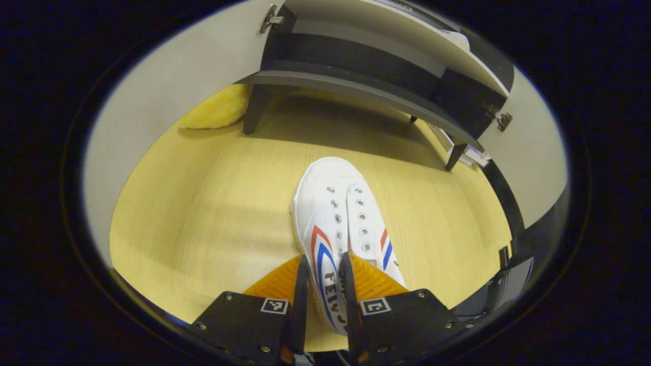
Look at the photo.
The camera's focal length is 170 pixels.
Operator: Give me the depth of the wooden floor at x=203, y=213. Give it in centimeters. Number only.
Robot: 15.5
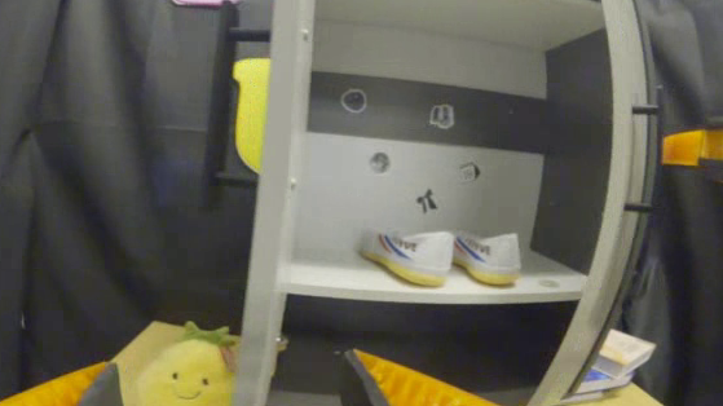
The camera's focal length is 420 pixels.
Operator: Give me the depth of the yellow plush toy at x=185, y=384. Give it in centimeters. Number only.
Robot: 61.1
